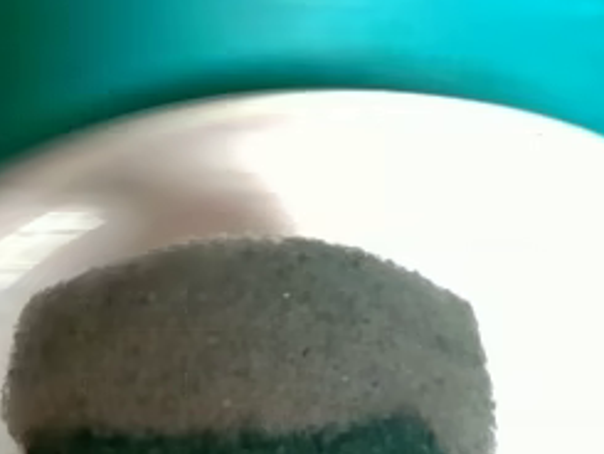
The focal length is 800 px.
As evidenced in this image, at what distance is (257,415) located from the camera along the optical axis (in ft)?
0.233

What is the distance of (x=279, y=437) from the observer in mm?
71

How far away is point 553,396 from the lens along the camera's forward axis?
0.152m

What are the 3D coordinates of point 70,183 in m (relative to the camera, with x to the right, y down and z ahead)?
(-0.035, -0.007, 0.120)

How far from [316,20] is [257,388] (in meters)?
0.065

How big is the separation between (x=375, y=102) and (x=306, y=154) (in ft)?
0.043

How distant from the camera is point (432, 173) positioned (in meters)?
0.132

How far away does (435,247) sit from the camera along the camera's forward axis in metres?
0.137

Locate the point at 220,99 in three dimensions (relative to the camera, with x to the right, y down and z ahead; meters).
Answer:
(-0.012, -0.019, 0.120)

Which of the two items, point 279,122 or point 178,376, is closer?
point 178,376

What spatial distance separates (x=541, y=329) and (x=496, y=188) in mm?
29

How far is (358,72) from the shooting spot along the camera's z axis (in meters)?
0.123

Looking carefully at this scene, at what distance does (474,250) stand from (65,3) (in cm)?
7.6

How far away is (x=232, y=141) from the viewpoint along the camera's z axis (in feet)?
0.402

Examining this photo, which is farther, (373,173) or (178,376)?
(373,173)

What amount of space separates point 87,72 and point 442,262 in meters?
0.066

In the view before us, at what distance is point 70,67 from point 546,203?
0.262ft

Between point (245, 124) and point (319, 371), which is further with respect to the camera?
point (245, 124)

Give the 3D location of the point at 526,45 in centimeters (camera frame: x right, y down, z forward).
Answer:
(3.4, -2.7, 12.7)

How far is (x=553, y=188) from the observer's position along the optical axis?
137 mm

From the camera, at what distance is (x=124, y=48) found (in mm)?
114
